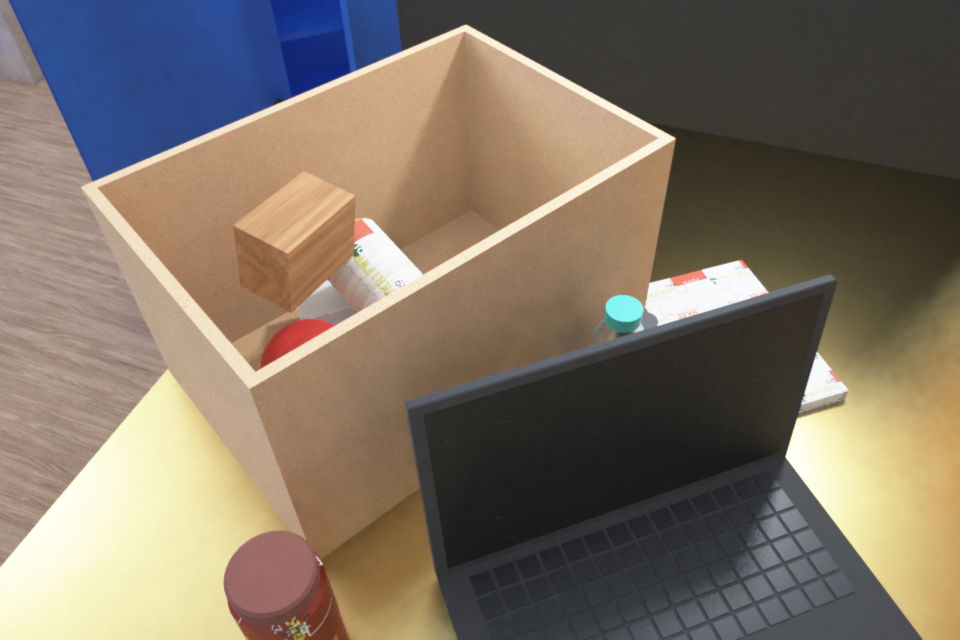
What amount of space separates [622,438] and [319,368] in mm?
223

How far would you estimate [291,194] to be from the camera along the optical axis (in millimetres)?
630

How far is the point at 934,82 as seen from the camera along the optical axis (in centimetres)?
87.5

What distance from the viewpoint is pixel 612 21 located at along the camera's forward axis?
96.2cm

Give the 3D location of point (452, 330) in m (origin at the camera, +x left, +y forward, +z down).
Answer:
(0.020, 0.573, 0.008)

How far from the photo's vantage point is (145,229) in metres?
0.65

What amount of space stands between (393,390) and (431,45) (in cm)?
35.4

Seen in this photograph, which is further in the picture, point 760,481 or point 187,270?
point 187,270

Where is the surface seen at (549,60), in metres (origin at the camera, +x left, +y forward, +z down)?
(-0.090, 1.029, -0.334)

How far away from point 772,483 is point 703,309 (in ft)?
0.65

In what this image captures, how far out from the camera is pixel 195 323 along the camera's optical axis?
1.656 ft

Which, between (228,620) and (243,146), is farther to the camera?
(243,146)

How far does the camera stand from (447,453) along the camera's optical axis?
1.699 ft

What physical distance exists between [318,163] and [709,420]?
41.1cm

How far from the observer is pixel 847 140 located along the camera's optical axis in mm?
957

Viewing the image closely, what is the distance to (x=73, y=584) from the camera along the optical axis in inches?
24.41

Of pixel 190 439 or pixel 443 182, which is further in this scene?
pixel 443 182
